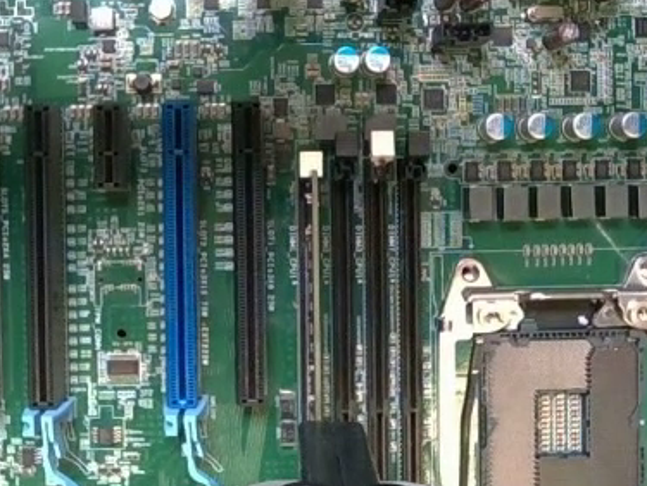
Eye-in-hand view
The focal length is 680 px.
**Question:** For the log: distance between pixel 475,83 and pixel 218,314? Report lengths in millimeters. Roughly is fine. Write numbers in words.
**Answer:** one hundred seven millimetres

**Question:** Depth reading at pixel 130,288? Report lengths in millimeters. Roughly is fine. Write numbers in words.
**Answer:** two hundred seven millimetres

**Question:** What's the camera depth reading for pixel 506,155? Report lengths in millimeters. Roughly is fine. Write numbers in words.
**Answer:** two hundred thirteen millimetres

**Question:** dist pixel 433,116 to pixel 506,155? Report lengths in millimeters. Roughly is fine. Write numbers in words.
**Answer:** twenty-six millimetres

**Question:** Please tell me the depth of pixel 218,314 as seen from the camera. Report lengths in millimeters. Roughly is fine. Write numbers in words.
**Answer:** two hundred ten millimetres

**Question:** the depth at pixel 518,12? Report lengths in millimeters. Roughly is fine. Write numbers in words.
**Answer:** two hundred ten millimetres

**Question:** Need depth of pixel 413,271 from the camera. Report lengths in millimeters. Roughly is fine. Write numbers in words.
**Answer:** two hundred eleven millimetres

